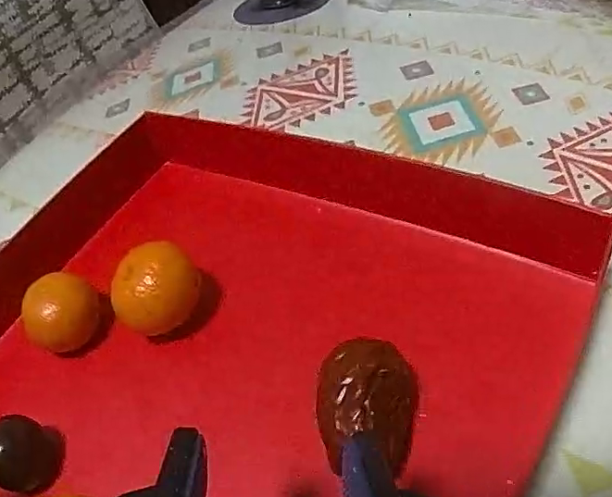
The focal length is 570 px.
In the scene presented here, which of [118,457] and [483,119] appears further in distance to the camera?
[483,119]

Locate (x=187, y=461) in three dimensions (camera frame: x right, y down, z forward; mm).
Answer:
(-22, 40, 101)

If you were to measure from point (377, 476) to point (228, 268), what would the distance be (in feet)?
0.501

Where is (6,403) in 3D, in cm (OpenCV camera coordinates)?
(-12.9, 6.5, 21.3)

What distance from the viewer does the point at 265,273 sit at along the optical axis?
232 mm

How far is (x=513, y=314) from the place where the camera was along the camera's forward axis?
193 mm

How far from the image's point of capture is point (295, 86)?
0.338 m

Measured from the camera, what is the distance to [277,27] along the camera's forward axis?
0.410 metres

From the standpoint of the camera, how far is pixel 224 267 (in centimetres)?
24.0

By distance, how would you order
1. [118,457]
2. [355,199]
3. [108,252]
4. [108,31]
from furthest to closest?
[108,31] > [108,252] > [355,199] > [118,457]

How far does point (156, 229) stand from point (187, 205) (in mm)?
20

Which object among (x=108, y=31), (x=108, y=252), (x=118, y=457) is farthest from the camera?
(x=108, y=31)

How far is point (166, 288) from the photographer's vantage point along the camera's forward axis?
203mm

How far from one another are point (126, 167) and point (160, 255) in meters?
0.098

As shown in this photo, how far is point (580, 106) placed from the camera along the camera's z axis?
27.0cm

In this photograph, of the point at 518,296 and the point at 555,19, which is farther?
the point at 555,19

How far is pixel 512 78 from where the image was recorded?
0.301m

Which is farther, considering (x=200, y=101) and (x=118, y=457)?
(x=200, y=101)

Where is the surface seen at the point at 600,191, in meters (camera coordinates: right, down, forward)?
(0.131, -0.028, 0.228)

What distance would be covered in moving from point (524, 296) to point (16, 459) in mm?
192

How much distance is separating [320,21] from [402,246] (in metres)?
0.243

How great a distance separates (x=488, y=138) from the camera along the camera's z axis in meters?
0.267

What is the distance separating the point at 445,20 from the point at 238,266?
0.801 feet
